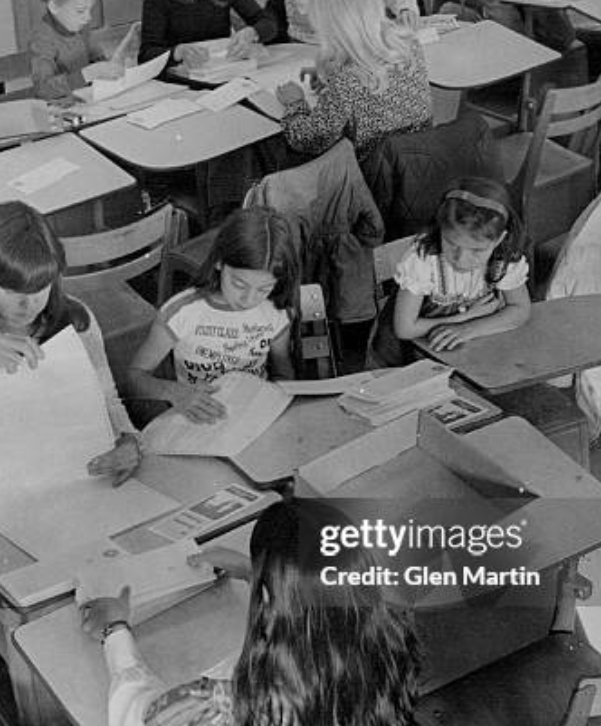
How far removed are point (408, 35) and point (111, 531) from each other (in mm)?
2058

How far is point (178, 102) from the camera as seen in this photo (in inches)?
163

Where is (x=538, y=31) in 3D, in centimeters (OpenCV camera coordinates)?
(91, -127, 536)

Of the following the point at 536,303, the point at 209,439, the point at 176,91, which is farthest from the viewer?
the point at 176,91

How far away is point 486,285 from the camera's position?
3.04m

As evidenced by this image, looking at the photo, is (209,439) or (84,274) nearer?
(209,439)

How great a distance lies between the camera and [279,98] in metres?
4.03

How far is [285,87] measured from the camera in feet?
13.3

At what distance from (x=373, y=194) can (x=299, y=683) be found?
2.05 meters

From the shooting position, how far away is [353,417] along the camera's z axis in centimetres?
262

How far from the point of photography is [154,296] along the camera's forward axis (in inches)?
163

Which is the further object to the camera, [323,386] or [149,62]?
[149,62]

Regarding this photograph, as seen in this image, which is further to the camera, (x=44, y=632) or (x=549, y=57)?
(x=549, y=57)

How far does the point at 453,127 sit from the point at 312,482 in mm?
1490

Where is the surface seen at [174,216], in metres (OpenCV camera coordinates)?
(-0.30, -0.35, 3.34)

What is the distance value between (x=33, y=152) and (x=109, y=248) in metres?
0.73

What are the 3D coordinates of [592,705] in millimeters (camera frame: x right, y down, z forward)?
(394, 461, 1885)

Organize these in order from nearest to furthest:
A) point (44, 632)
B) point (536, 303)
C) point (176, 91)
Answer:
point (44, 632) → point (536, 303) → point (176, 91)

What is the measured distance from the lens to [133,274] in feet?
10.5

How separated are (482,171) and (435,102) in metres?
1.16

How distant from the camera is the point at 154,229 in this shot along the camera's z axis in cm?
329

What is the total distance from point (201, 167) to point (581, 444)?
66.2 inches

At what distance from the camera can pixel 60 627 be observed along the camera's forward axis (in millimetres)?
2109
